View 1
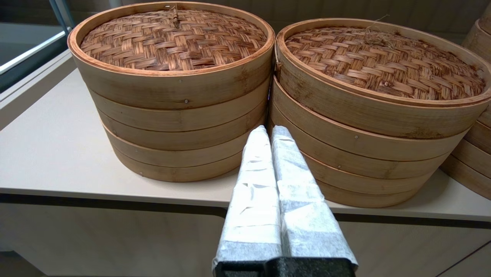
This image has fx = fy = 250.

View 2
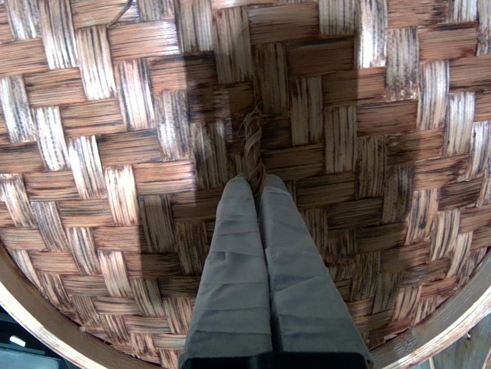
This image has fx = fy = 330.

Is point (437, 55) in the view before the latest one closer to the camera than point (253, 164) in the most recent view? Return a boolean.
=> False
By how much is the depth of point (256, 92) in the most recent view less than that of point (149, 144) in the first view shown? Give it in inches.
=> 6.6 in.
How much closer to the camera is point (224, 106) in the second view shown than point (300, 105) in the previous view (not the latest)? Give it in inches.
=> 5.9 in.
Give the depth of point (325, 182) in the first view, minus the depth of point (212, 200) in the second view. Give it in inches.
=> 6.6 in.
